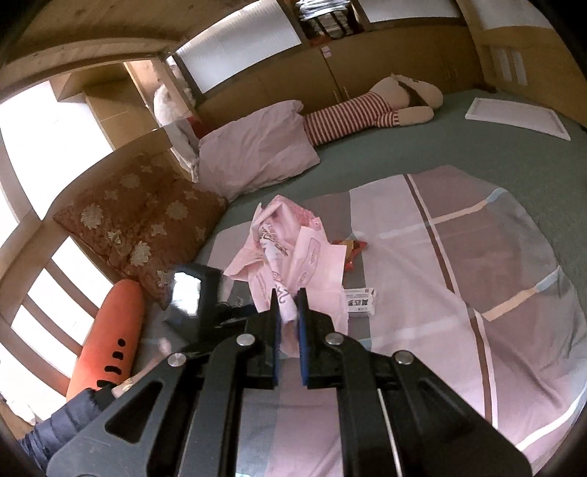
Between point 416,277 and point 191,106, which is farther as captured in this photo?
point 191,106

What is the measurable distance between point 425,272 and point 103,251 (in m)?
0.75

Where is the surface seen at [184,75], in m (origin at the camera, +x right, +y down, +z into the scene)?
(-0.683, -1.048, 1.052)

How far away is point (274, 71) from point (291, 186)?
823mm

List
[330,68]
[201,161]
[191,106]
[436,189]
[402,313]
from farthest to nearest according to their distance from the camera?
[191,106]
[330,68]
[201,161]
[436,189]
[402,313]

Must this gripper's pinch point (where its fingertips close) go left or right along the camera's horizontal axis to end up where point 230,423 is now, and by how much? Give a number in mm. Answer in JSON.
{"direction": "left", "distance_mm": 17}

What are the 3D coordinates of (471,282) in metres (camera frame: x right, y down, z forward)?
(0.253, 0.061, 0.238)

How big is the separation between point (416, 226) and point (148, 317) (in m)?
0.69

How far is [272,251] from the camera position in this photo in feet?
0.49

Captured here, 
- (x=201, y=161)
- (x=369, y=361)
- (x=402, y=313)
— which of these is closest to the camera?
(x=369, y=361)

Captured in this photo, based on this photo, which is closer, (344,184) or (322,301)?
(322,301)

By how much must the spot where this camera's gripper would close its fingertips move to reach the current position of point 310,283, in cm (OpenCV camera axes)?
(1.2, -0.6, 2.1)

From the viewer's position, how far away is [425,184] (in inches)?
16.88

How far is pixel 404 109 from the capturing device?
72.3cm

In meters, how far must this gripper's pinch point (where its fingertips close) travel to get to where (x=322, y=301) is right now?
0.03

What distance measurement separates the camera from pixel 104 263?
511 mm

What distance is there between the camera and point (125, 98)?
172.3 cm

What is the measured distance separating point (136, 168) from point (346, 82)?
3.635 feet

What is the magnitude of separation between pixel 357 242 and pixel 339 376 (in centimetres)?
33.9

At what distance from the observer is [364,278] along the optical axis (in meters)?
0.34

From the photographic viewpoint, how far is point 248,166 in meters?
0.81

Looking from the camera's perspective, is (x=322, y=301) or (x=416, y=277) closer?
(x=322, y=301)

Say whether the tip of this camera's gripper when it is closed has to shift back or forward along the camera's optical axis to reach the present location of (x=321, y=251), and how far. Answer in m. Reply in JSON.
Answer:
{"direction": "forward", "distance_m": 0.028}

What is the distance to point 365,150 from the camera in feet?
2.28

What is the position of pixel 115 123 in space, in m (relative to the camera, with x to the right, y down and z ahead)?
(-1.865, -1.222, 1.618)

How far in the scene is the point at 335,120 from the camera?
2.763ft

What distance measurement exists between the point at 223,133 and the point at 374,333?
3.218ft
